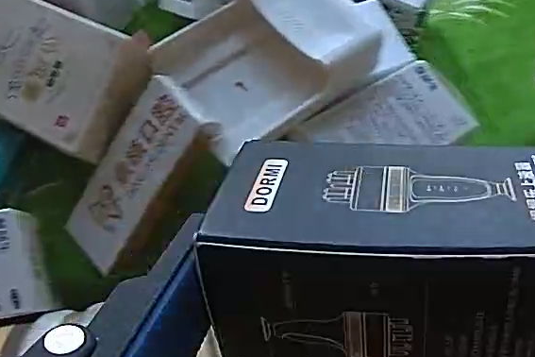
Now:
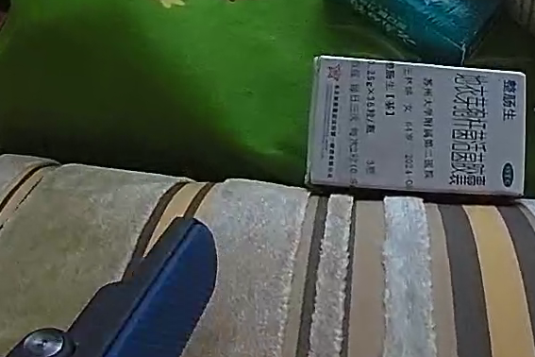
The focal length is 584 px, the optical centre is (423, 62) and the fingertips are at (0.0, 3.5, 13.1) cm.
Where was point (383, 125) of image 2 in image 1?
out of view
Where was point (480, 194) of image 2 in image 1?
out of view
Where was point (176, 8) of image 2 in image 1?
out of view
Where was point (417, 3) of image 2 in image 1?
out of view
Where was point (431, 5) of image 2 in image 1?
out of view
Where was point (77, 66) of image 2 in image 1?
out of view
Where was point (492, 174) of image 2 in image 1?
[4, 300]
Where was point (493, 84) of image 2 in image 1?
out of view
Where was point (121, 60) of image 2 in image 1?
out of view
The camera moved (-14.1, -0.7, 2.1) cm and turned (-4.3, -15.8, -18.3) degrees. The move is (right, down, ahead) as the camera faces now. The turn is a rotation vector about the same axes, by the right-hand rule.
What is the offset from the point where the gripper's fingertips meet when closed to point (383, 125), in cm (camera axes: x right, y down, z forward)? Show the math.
Same point in image 1: out of view, so can't triangulate
Depth ~ 17.8 cm
Right of the camera = (x - centre x) * depth / focal length = (383 - 423) * 17.8 / 584 = -1.2 cm
Down from the camera = (y - centre y) * depth / focal length = (125 - 62) * 17.8 / 584 = 1.9 cm
Offset = (right, down, depth) - fingertips = (-1.2, 1.9, 17.8) - (0.0, 3.5, 13.1) = (-1.2, -1.6, 4.7) cm
Would the fingertips close on that exact spot? no
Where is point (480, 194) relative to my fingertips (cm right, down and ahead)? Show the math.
Same point in image 1: out of view, so can't triangulate
Depth ~ 17.8 cm
Right of the camera = (x - centre x) * depth / focal length = (480 - 423) * 17.8 / 584 = 1.7 cm
Down from the camera = (y - centre y) * depth / focal length = (194 - 62) * 17.8 / 584 = 4.0 cm
Offset = (right, down, depth) - fingertips = (1.7, 4.0, 17.8) - (0.0, 3.5, 13.1) = (1.7, 0.5, 4.7) cm
Would the fingertips close on that exact spot? no
